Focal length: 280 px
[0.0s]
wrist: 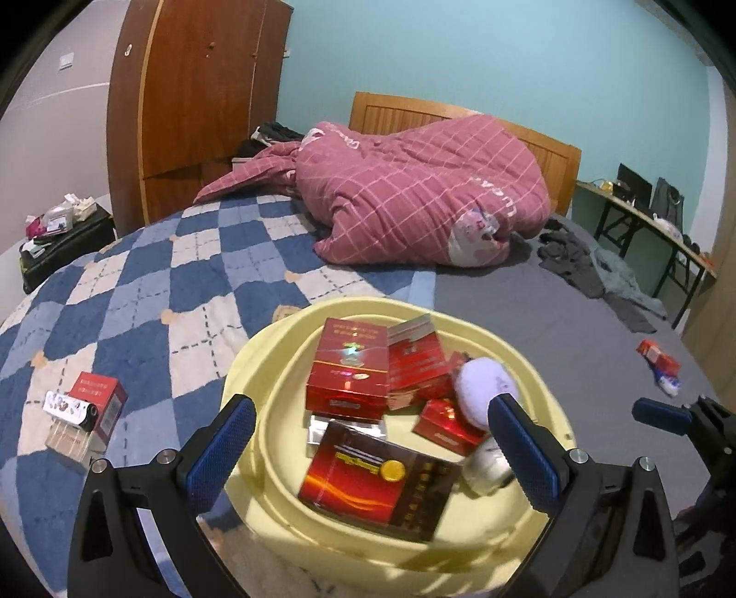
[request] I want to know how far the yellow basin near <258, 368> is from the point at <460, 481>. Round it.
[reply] 18 cm
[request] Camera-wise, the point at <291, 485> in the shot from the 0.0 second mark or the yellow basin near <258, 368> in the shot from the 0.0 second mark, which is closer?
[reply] the point at <291, 485> in the shot from the 0.0 second mark
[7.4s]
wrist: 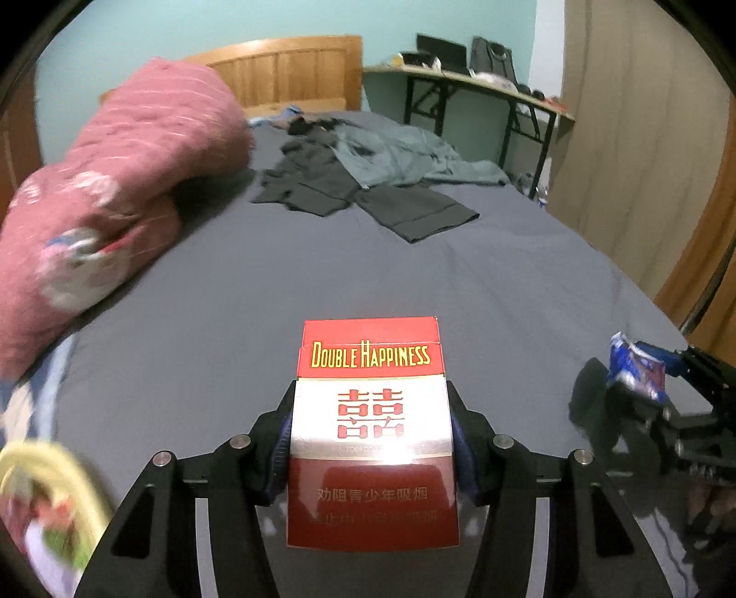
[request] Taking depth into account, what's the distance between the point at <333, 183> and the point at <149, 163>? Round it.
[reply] 26 cm
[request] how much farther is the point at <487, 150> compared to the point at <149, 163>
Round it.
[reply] 146 cm
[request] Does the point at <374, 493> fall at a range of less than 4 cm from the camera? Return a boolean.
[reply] false
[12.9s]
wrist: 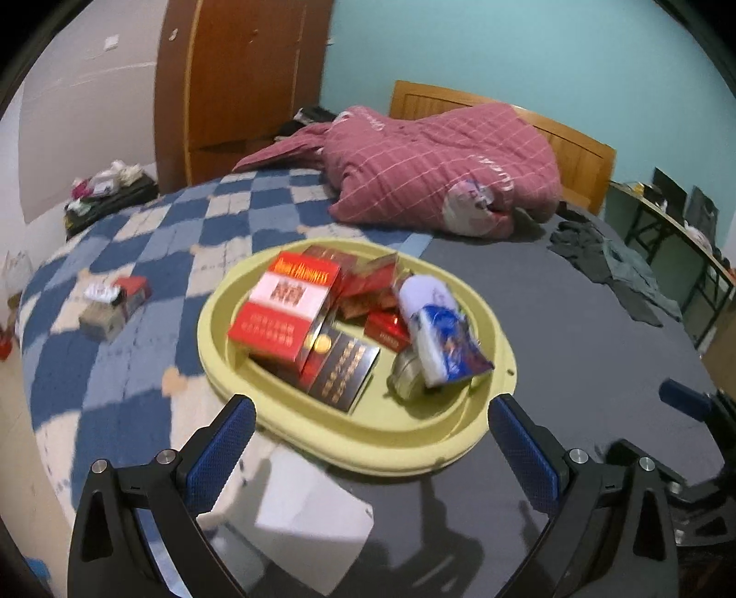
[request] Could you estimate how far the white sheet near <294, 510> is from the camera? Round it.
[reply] 16 cm
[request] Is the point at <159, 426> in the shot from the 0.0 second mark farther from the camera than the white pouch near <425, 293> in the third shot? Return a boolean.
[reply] false
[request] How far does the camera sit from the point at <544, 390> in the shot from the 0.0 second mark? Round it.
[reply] 23 cm
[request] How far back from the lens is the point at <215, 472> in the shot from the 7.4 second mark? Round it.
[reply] 6 cm
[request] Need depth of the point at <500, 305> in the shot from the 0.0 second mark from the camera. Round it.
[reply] 42 cm
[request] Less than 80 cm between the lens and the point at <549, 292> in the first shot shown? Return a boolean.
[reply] true
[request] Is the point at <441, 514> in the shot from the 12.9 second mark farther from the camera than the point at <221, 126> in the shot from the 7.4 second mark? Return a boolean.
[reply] false
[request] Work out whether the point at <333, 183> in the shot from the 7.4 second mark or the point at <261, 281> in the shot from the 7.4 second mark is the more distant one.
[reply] the point at <333, 183> in the shot from the 7.4 second mark
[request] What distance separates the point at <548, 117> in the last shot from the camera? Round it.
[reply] 116 cm
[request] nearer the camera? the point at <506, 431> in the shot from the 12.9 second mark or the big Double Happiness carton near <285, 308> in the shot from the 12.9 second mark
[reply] the point at <506, 431> in the shot from the 12.9 second mark
